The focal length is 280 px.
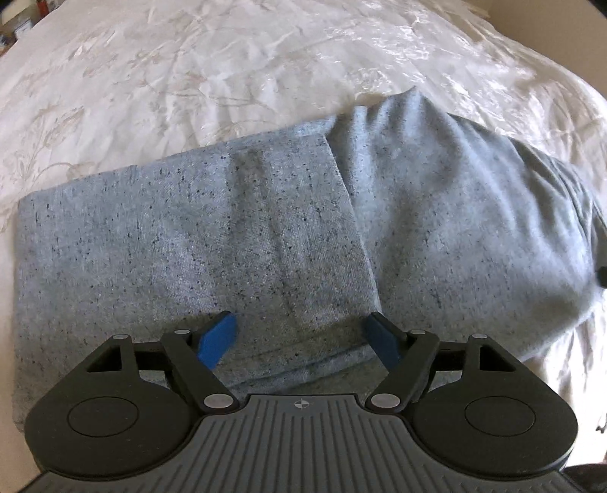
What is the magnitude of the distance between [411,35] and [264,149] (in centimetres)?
38.4

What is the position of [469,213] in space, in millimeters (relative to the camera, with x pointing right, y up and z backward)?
(118, 32, -174)

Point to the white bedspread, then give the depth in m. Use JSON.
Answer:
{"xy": [189, 64], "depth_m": 0.233}

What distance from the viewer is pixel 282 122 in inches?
8.10

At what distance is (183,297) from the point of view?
0.140 metres

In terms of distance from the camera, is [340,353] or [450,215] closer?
[340,353]

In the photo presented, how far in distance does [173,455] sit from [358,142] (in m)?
0.200

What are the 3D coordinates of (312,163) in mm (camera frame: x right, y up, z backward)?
(6, 58, -166)

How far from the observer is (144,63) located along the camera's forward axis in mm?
233

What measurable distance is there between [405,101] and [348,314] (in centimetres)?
19.6

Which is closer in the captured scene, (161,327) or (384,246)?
(161,327)

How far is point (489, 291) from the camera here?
0.501ft

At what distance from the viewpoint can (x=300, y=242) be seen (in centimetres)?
15.0

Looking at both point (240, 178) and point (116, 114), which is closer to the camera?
point (240, 178)

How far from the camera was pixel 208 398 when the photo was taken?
0.062m

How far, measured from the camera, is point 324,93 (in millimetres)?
226

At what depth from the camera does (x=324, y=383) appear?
13.2cm

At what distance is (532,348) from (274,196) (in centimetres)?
19.6
